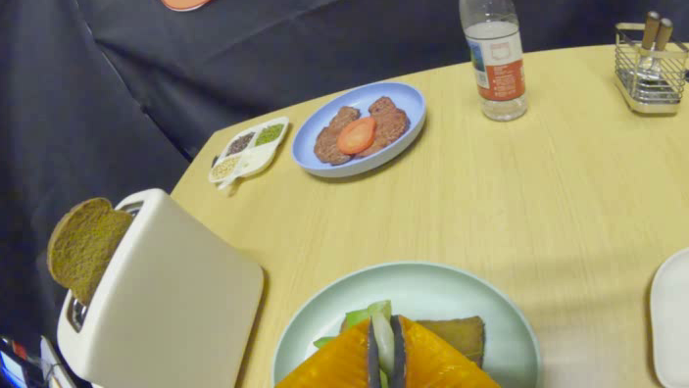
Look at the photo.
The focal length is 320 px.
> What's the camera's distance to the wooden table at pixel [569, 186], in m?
0.250 m
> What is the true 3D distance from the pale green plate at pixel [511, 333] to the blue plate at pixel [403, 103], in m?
0.381 m
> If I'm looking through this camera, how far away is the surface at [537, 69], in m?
0.403 m
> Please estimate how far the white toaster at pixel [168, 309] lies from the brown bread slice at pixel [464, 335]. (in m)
0.224 m
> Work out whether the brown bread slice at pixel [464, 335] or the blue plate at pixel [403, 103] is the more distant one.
the blue plate
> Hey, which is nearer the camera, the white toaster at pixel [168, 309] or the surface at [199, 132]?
the white toaster at pixel [168, 309]
